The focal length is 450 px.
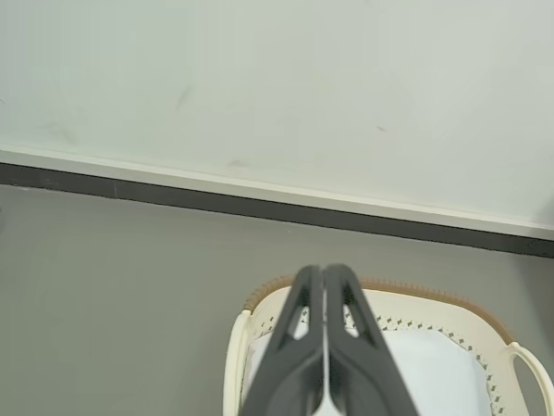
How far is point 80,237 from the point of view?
0.68 meters

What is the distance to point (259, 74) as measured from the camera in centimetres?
61.7

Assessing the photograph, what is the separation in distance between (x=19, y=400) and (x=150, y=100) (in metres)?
0.40

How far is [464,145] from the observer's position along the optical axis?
666mm

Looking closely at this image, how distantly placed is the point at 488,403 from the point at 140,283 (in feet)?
1.53

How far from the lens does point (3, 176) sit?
72.9 centimetres

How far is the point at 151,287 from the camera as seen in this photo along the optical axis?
0.63 metres

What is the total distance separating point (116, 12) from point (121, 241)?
309mm

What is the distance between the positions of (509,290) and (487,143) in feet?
0.83

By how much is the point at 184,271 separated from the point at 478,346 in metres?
0.41

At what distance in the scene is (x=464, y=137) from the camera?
0.66m

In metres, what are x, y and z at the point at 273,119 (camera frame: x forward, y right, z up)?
(0.657, -0.003, 0.125)

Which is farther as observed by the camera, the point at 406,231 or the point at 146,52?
the point at 406,231

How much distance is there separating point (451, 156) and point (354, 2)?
271 mm

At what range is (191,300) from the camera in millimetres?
625

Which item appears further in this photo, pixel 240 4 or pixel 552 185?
pixel 552 185

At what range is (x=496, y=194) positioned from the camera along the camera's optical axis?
2.359 feet

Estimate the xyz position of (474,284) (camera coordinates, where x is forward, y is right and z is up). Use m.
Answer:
(0.721, 0.330, -0.128)

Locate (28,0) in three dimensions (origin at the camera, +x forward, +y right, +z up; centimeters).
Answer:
(57.5, -29.6, 24.7)

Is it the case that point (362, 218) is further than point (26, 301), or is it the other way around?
point (362, 218)

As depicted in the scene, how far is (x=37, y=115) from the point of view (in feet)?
2.21

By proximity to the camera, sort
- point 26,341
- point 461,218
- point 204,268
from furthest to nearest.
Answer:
point 461,218
point 204,268
point 26,341

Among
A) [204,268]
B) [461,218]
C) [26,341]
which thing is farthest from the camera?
[461,218]
